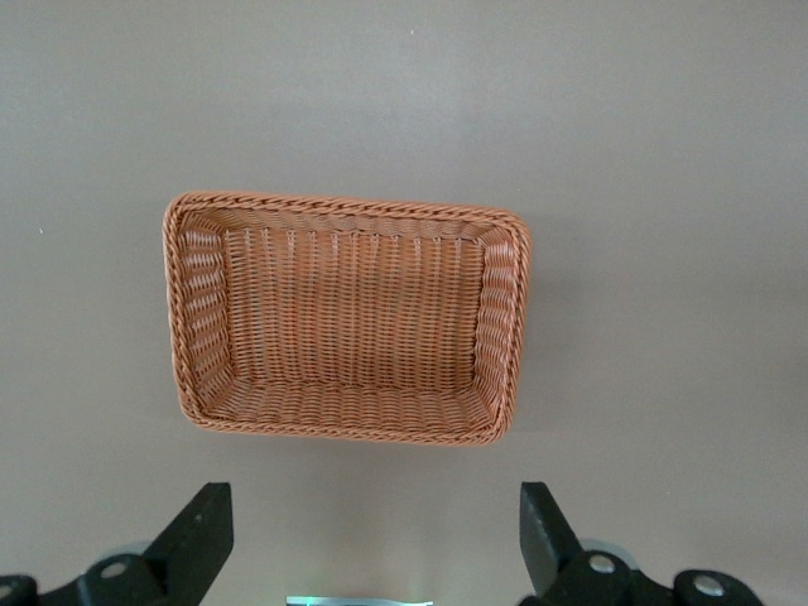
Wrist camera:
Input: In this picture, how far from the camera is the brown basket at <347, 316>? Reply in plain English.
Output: The brown basket at <347, 316> sits 52.9 cm from the camera.
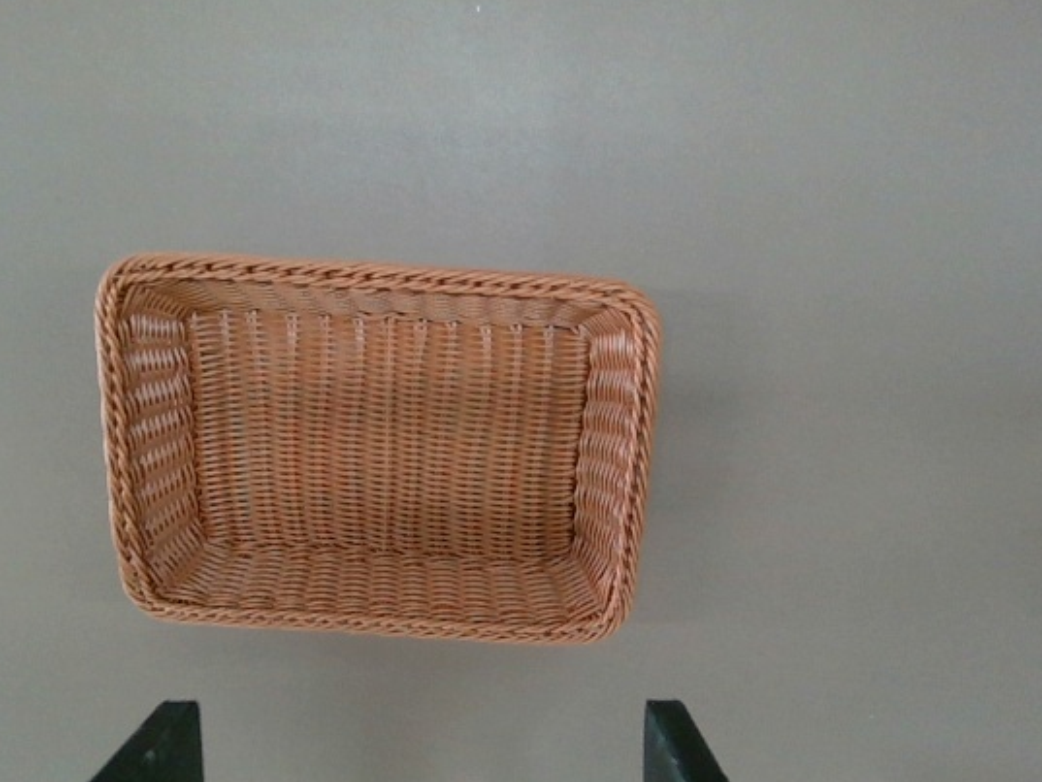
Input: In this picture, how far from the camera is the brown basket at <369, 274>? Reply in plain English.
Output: The brown basket at <369, 274> sits 44.5 cm from the camera.
